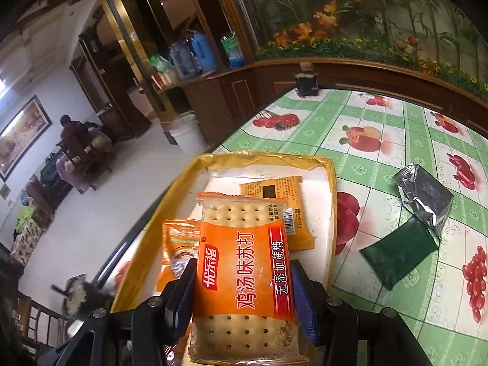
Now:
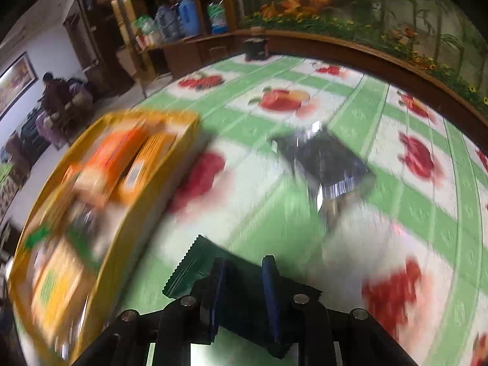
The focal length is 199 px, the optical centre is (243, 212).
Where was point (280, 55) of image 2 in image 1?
[327, 89]
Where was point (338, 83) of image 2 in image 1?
[390, 114]
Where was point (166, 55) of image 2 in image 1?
[186, 93]
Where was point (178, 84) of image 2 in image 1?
[253, 123]
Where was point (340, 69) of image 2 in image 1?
[384, 98]
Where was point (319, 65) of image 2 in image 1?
[366, 97]
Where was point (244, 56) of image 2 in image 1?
[295, 92]
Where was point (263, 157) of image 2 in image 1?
[382, 193]
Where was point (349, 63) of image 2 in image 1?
[367, 82]
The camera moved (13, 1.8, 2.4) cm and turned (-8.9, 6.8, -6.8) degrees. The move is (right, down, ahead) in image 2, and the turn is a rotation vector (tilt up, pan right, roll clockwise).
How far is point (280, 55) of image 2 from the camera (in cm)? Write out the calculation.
Match in image 1: (327, 89)
Lens distortion: too large to triangulate
Depth: about 38.6 cm
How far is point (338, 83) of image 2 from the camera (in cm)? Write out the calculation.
Match in image 1: (390, 114)
Lens distortion: too large to triangulate
Depth: about 27.7 cm
